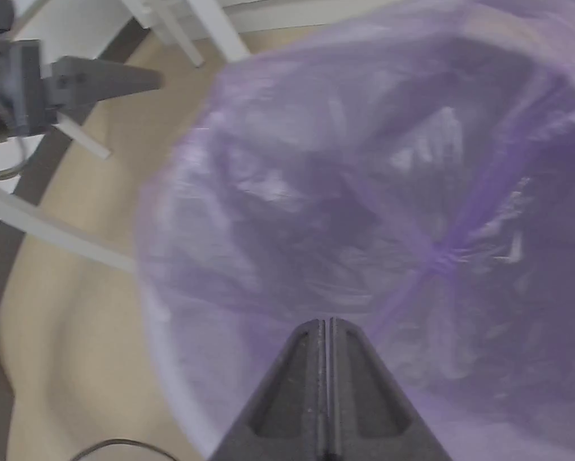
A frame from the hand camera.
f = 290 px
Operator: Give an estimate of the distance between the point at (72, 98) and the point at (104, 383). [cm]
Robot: 49.6
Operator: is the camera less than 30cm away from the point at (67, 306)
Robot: no
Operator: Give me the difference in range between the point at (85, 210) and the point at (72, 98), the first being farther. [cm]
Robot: 50.5
